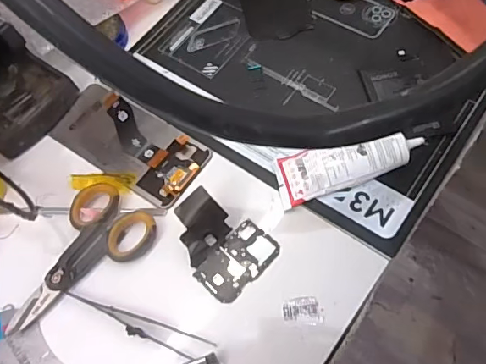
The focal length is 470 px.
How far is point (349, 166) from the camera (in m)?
0.389
